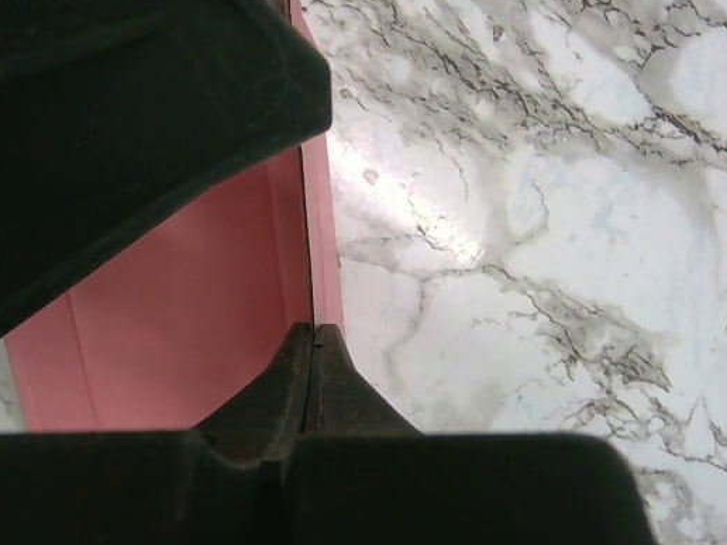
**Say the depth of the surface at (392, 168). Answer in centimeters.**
23.1cm.

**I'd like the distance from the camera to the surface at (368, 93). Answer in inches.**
8.7in.

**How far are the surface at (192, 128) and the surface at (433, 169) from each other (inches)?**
6.8in.

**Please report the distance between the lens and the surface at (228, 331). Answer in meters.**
0.225m.

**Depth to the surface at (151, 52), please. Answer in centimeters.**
6.5cm.

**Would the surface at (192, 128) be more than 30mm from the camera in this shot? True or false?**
True.

